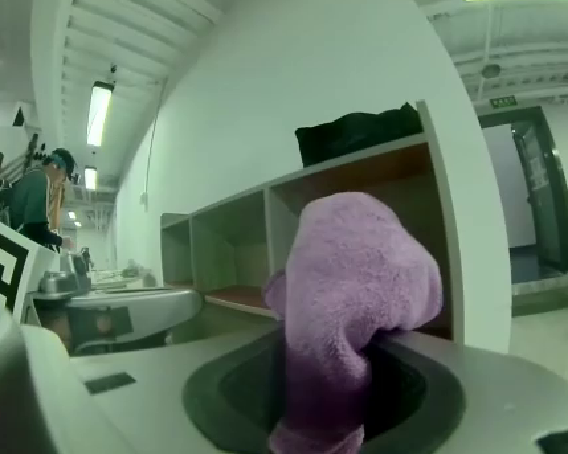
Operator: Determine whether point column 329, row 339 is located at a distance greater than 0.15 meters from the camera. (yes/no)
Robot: No
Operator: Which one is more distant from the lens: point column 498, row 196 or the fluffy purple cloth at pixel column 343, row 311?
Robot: Point column 498, row 196
